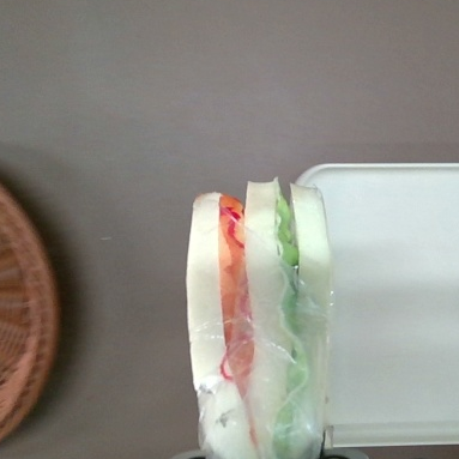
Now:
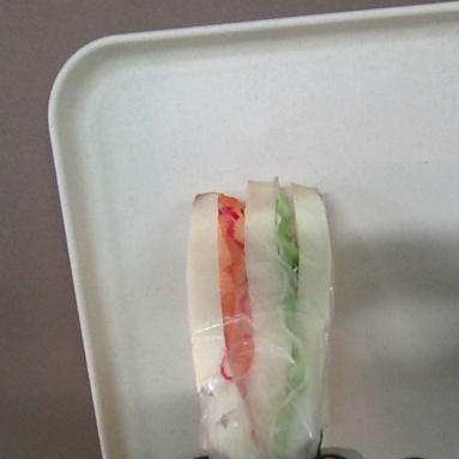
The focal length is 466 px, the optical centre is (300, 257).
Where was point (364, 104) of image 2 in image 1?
[436, 201]
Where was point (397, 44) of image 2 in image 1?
[453, 175]
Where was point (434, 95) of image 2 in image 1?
out of view
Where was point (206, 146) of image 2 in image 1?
[362, 214]
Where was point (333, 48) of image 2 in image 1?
[424, 174]
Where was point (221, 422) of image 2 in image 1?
moved
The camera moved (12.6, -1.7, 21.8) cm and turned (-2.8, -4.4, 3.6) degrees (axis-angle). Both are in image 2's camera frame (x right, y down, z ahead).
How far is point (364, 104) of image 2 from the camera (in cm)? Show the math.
Same point in image 1: (436, 201)
Lens distortion: small
Without the rotation = (436, 201) rotated by (2.8, 4.4, -3.6) degrees = (472, 166)
Parallax in x = 472 - 364 = 108 px
Pixels from centre = 472 - 300 = 172 px
Depth = (focal length * move right - pixels from centre * move ahead) / parallax = (466 * 12.6 - 172 * 21.8) / 108 = (5871.6 - 3749.6) / 108 = 2122 / 108 = 19.6 cm
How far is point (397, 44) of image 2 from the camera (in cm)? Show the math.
Same point in image 1: (453, 175)
Lens distortion: small
Without the rotation = (453, 175) rotated by (2.8, 4.4, -3.6) degrees = (489, 138)
Parallax in y = 138 - 44 = 94 px
Pixels from centre = 138 - 257 = -119 px
Depth = (focal length * move down - pixels from centre * move ahead) / parallax = (466 * (-1.7) - (-119) * 21.8) / 94 = (-792.2 - (-2594.2)) / 94 = 1802 / 94 = 19.2 cm
